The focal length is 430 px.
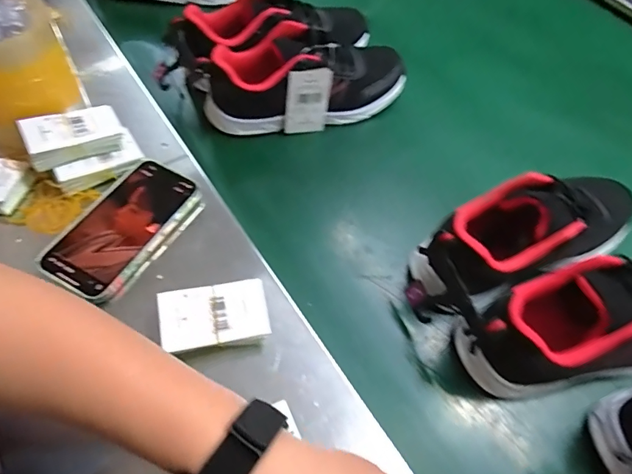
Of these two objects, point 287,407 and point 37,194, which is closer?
point 287,407

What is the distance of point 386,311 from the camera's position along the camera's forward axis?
16.56 inches

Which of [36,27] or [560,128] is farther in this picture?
[560,128]

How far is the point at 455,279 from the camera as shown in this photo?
0.355m

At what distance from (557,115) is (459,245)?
1.105 ft

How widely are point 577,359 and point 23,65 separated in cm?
53.8

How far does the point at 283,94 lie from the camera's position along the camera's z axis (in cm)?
49.2

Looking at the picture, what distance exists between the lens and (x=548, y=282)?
1.205 feet

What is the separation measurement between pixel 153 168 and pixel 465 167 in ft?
1.180

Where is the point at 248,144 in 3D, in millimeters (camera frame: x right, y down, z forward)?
(-82, -113, 522)

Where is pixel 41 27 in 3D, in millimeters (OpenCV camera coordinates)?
(-246, -188, 386)

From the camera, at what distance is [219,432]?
0.213 m

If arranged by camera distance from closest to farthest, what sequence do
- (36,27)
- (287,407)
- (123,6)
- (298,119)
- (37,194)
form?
(287,407) → (36,27) → (37,194) → (298,119) → (123,6)

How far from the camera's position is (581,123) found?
572mm

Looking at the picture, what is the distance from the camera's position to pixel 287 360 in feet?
1.189

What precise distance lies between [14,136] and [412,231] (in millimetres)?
431

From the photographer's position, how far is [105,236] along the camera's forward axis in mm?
391

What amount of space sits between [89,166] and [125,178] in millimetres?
34

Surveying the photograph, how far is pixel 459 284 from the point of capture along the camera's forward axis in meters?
0.352

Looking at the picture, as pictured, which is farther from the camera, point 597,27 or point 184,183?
point 597,27

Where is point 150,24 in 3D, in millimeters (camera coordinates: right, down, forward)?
(-248, -319, 645)

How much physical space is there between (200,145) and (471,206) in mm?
325

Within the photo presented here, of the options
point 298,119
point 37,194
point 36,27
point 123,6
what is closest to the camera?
point 36,27
